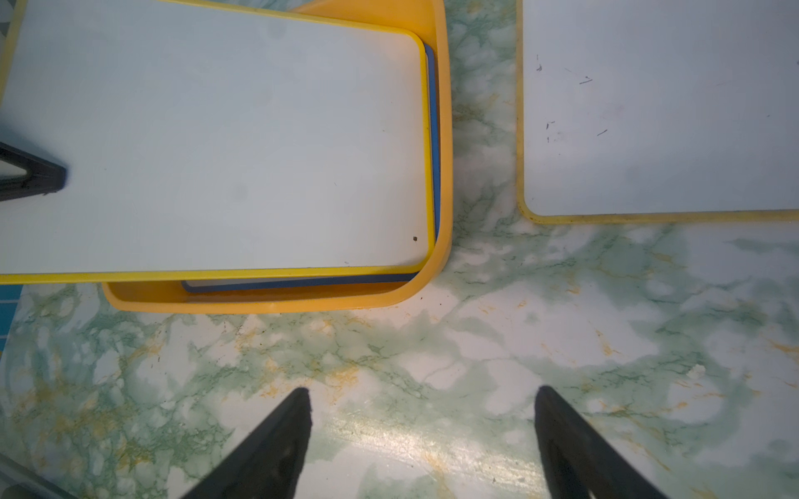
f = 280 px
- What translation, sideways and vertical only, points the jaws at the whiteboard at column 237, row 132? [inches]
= left 4.7, then up 2.7
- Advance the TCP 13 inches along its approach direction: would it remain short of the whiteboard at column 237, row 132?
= No.
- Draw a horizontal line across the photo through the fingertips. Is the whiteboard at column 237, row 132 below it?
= No.
